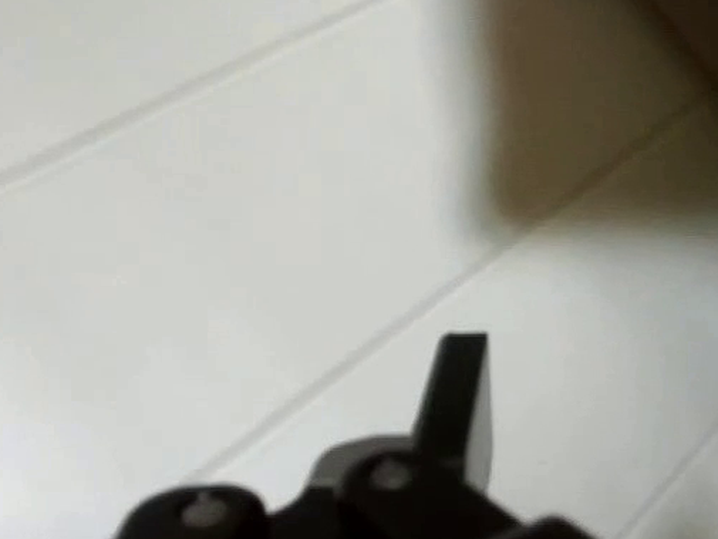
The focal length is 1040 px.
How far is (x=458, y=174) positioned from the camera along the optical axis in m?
0.317

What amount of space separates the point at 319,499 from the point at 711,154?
246mm

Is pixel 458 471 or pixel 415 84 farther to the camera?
pixel 415 84

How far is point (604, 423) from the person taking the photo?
290 millimetres

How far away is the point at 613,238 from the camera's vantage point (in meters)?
0.315

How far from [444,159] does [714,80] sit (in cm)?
10.1

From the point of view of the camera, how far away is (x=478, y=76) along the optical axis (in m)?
0.331

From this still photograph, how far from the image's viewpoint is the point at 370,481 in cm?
11.6

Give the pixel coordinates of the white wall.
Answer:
[88,260]

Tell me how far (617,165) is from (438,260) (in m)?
0.069

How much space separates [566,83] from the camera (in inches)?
13.15

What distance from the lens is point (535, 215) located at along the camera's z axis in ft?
1.034

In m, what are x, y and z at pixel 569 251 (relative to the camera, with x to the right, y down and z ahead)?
(0.063, -0.005, 0.312)

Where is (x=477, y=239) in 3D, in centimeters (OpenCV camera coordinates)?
(3.5, -0.9, 31.0)

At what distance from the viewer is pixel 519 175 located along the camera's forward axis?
0.320m
